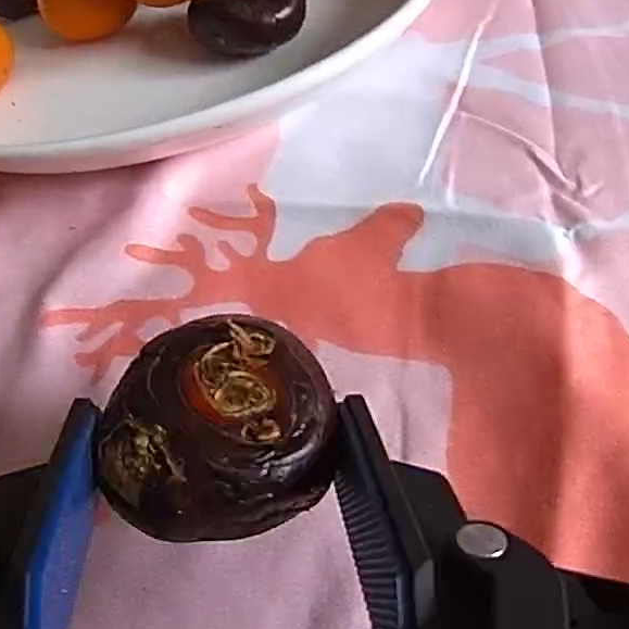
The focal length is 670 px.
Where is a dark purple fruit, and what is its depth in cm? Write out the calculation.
Location: (219, 426)
Edge pixels: (97, 433), (336, 424)
Apparent size = sqrt((336 - 97)**2 + (433 - 424)**2) = 239 px
True size ~ 4.0 cm
Depth = focal length * true size / apparent size = 670 * 4.0 / 239 = 11.2 cm
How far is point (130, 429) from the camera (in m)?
0.107
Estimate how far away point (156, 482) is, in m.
0.102
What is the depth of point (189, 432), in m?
0.104
